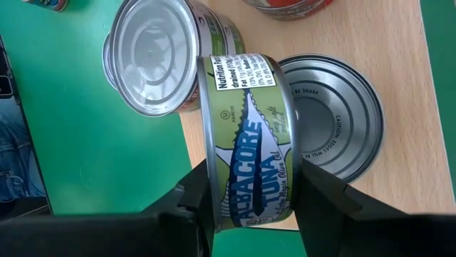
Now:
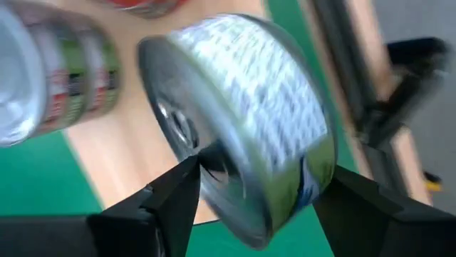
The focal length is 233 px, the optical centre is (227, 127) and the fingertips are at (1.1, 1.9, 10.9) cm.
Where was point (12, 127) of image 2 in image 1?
[160, 103]
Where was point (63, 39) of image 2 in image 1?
[213, 32]
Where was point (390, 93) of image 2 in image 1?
out of view
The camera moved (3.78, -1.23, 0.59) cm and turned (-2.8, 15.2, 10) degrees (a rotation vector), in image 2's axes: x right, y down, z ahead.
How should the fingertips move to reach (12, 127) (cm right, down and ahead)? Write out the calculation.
In image 1: (160, 103)
Lens distortion: small
Corrected for the turn = (160, 103) rotated by (2.8, -15.2, -10) degrees = (80, 107)
Parallax in x = 80 - 12 = 68 px
Pixels from centre = 80 - 227 = -147 px
Depth = (focal length × move right - pixels from centre × move ahead) / parallax = (233 × 3.78 - (-147) × 0.59) / 68 = (880.74 - (-86.73)) / 68 = 967.47 / 68 = 14.2 cm
Right of the camera ≈ -13.3 cm
Down from the camera ≈ 0.0 cm
Offset = (right, down, depth) - fingertips = (-13.3, 0.0, 14.2) - (1.1, 1.9, 10.9) = (-14.4, -1.9, 3.3) cm
Would closing now pinch that exact spot? no
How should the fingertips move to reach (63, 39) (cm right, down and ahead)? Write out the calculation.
In image 1: (213, 32)
Lens distortion: small
Corrected for the turn = (213, 32) rotated by (2.8, -15.2, -10) degrees = (128, 22)
Parallax in x = 128 - 63 = 65 px
Pixels from centre = 128 - 227 = -99 px
Depth = (focal length × move right - pixels from centre × move ahead) / parallax = (233 × 3.78 - (-99) × 0.59) / 65 = (880.74 - (-58.41)) / 65 = 939.15 / 65 = 14.4 cm
Right of the camera ≈ -10.3 cm
Down from the camera ≈ -5.5 cm
Offset = (right, down, depth) - fingertips = (-10.3, -5.5, 14.4) - (1.1, 1.9, 10.9) = (-11.4, -7.4, 3.5) cm
Would closing now pinch that exact spot? no
